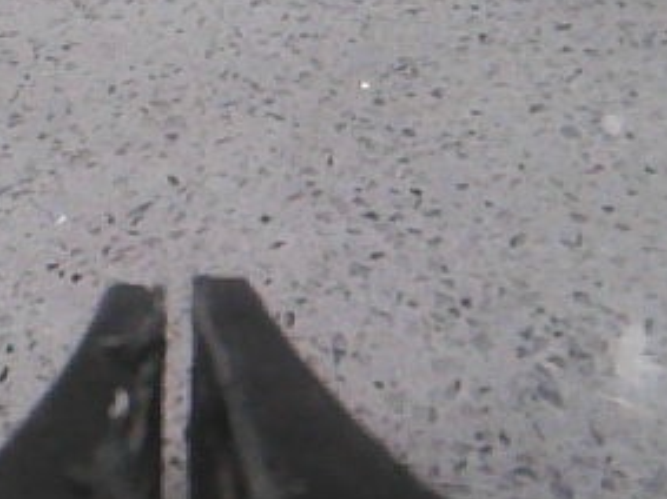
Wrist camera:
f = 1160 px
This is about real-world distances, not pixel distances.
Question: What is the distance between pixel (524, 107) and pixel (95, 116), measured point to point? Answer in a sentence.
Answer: It comes to 7.8 cm.

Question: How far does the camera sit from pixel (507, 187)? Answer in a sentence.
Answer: Pixel (507, 187) sits about 19.8 cm away.

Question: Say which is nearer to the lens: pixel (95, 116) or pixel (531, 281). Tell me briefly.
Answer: Looks like pixel (531, 281).

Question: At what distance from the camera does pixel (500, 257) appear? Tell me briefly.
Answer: Roughly 18.6 cm.

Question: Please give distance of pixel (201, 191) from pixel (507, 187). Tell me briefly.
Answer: 5.1 cm

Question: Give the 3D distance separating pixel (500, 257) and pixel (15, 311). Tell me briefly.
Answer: Best guess: 7.5 cm.

